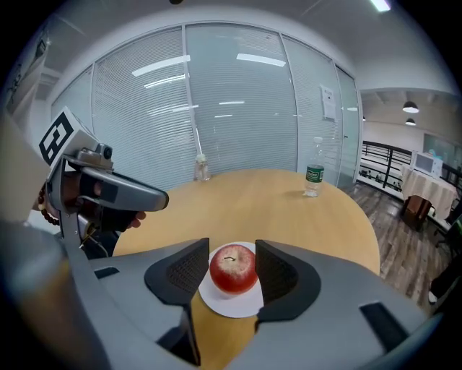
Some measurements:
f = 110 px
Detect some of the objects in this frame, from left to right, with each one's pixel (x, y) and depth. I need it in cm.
clear glass bottle: [201, 173]; 74.2 cm
red apple: [232, 267]; 13.0 cm
plastic bottle green label: [313, 174]; 34.6 cm
clear glass bottle: [314, 175]; 34.6 cm

